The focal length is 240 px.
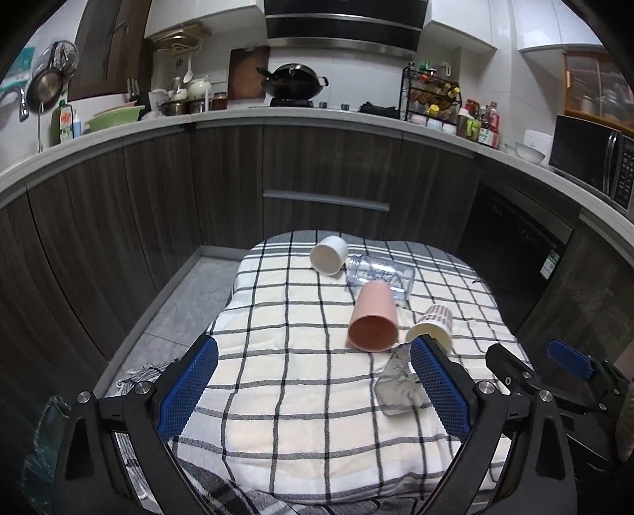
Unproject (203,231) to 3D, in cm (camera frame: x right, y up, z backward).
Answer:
(-63.5, 21.1, -127.1)

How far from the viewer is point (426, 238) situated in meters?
1.14

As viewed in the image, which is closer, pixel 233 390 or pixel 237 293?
pixel 233 390

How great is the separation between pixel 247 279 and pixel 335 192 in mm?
740

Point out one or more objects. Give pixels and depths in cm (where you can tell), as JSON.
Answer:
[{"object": "glass", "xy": [398, 390]}, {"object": "cloth", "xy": [285, 337], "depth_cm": 36.5}]

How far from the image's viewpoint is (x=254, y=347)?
0.34 m

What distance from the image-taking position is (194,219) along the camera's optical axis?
119.7cm

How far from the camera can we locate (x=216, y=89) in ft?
4.08

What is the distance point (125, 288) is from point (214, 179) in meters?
0.67

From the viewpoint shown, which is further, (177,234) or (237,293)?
(177,234)

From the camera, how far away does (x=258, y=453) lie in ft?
0.69

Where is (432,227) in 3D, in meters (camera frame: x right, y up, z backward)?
(0.588, 0.207, -1.103)

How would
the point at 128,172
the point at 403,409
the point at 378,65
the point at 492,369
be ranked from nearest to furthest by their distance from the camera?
the point at 492,369
the point at 403,409
the point at 128,172
the point at 378,65

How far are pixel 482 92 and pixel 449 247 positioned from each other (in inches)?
40.74

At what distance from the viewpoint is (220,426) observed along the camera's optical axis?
23.1 cm

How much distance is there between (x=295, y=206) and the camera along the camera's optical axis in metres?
1.14

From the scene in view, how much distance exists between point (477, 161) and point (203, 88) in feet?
5.36

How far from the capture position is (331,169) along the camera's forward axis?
101.7 cm
